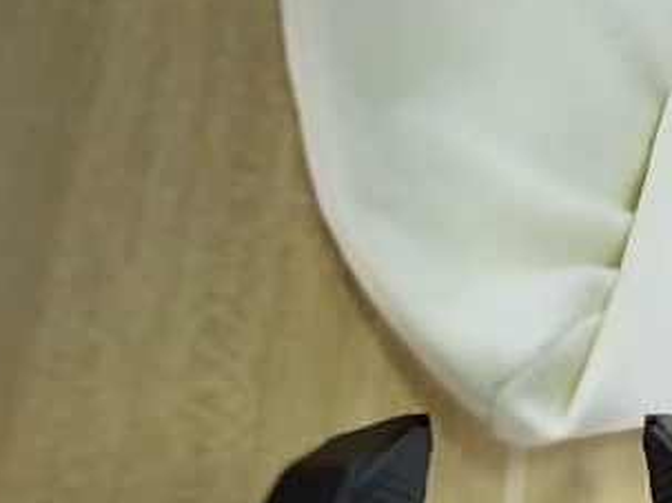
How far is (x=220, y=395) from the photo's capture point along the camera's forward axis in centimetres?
10.0

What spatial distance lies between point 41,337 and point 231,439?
2.7 centimetres

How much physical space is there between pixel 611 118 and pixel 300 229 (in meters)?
0.071

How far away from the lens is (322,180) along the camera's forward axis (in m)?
0.114

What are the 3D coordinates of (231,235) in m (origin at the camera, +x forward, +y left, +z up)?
(0.108, 0.015, 0.002)

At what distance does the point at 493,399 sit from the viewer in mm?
103

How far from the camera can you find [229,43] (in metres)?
0.116

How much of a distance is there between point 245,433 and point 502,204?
0.186 feet

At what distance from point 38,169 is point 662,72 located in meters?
0.124

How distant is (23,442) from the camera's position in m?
0.091

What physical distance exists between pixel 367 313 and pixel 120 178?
0.039 metres

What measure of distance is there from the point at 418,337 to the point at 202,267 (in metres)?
0.033

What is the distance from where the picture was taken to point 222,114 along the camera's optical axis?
113mm

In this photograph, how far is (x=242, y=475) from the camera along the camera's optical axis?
9.8 cm

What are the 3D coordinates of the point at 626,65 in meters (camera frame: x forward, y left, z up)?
(0.145, -0.062, 0.040)

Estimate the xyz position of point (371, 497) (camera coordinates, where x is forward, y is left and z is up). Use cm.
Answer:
(6.8, -0.3, -2.6)

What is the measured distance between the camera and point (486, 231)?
11.4 cm

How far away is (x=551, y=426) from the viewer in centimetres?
10.4
